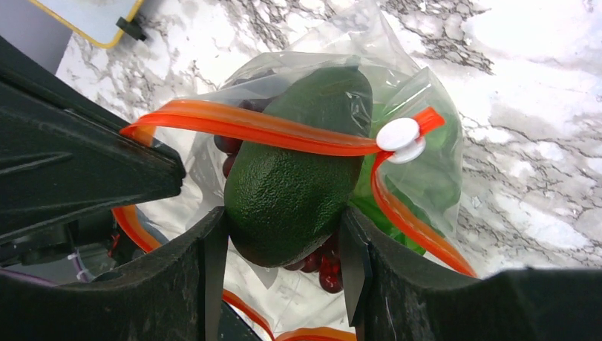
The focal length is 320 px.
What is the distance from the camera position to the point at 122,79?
47.0 centimetres

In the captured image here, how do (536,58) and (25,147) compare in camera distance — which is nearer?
(25,147)

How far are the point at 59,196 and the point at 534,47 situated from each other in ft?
1.143

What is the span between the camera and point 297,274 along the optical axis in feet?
1.195

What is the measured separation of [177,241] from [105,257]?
1.570 ft

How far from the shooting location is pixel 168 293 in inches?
2.99

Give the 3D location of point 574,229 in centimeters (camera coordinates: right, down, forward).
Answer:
(22.8, 4.9, 26.5)

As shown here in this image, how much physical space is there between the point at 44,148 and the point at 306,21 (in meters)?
0.312

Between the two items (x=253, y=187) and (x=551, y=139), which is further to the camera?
(x=551, y=139)

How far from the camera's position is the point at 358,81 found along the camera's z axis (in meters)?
0.132

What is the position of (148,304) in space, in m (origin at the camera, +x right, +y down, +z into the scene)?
(-0.031, 0.028, 0.065)

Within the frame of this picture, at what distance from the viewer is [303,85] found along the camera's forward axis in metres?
0.129

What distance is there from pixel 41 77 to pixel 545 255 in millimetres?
356

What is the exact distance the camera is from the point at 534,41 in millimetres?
274

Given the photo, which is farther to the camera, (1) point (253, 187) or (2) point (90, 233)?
(2) point (90, 233)

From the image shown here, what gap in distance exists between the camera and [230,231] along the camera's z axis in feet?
0.438

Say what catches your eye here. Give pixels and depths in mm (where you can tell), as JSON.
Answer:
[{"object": "grapes", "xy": [329, 271]}, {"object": "white slider", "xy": [401, 137], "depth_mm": 120}, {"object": "lettuce", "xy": [421, 178]}]

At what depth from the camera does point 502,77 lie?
0.284 m
